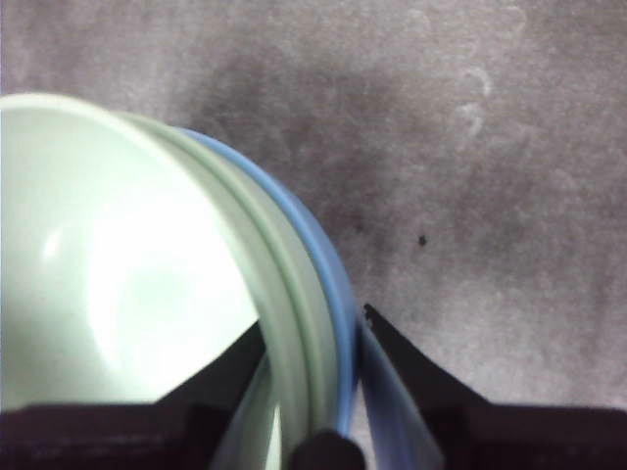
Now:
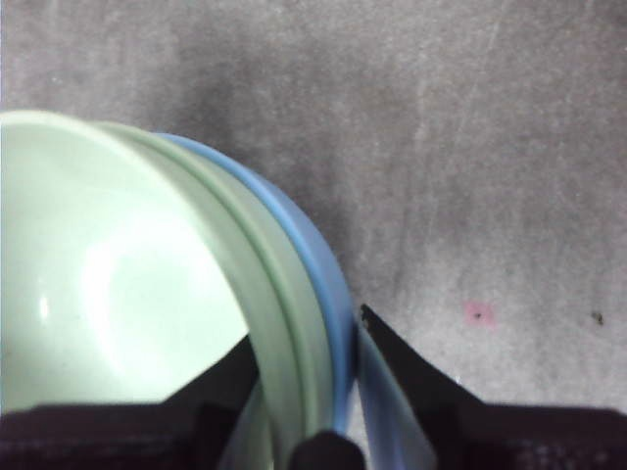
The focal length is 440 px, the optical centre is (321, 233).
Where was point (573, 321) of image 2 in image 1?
out of view
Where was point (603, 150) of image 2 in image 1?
out of view
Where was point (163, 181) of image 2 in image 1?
moved
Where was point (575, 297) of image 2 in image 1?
out of view
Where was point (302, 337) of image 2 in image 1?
moved
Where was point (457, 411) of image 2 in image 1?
on the gripper
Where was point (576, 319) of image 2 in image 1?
out of view
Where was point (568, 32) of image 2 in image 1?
out of view
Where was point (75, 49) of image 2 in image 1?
out of view
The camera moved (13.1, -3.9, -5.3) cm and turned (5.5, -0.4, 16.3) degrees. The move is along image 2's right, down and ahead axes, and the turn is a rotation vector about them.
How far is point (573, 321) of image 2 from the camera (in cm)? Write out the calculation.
Same point in image 1: out of view, so can't triangulate
Depth by eye ≈ 15.1 cm
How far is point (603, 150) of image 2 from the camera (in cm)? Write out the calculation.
Same point in image 1: out of view, so can't triangulate
Depth by eye ≈ 14.7 cm
